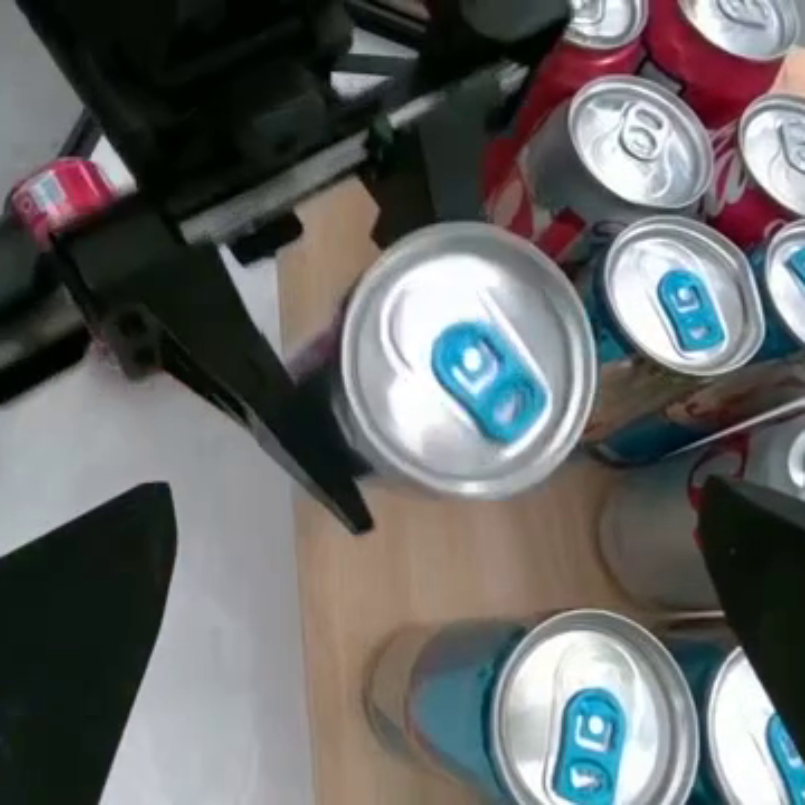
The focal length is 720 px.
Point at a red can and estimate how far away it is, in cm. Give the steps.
Location: (718, 41)
Edge pixels: (645, 64), (783, 64)
Span in pixels = 783 - 645 = 138 px
True span ≈ 5.0 cm
Depth = focal length × true span / span in pixels = 720 × 5.0 / 138 = 26.1 cm
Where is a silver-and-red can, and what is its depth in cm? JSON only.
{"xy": [794, 164], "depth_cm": 25.4}
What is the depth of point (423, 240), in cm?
13.4
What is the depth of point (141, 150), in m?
0.17
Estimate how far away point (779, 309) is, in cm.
21.7
